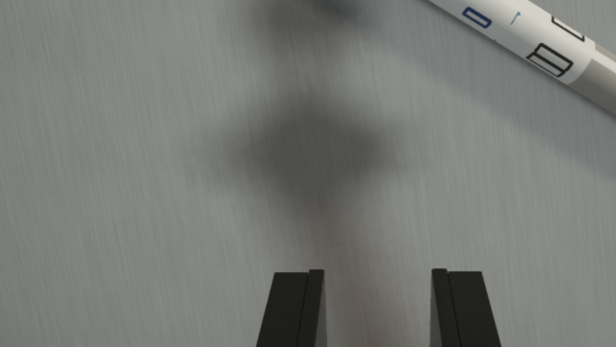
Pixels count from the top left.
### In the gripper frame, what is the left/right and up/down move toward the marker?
right: 1.2 inches; up: 1.4 inches

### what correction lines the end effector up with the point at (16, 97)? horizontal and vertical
left: 3.5 inches; up: 0.6 inches

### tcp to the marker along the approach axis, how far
3.0 inches

